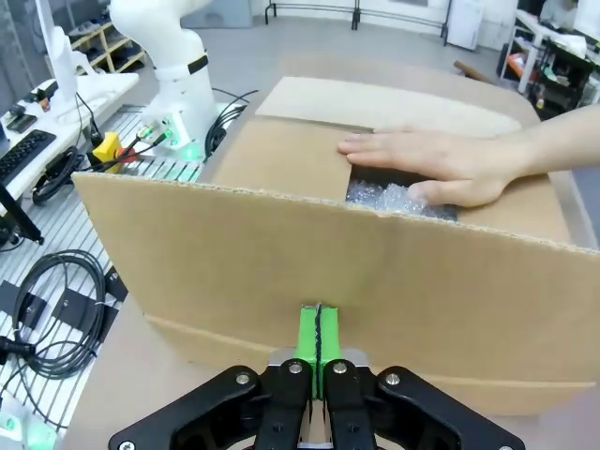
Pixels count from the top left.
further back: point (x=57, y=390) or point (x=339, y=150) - point (x=57, y=390)
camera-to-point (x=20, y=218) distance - 16.8 inches
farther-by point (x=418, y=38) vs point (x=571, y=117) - 112.2 inches
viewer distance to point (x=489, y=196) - 10.8 inches
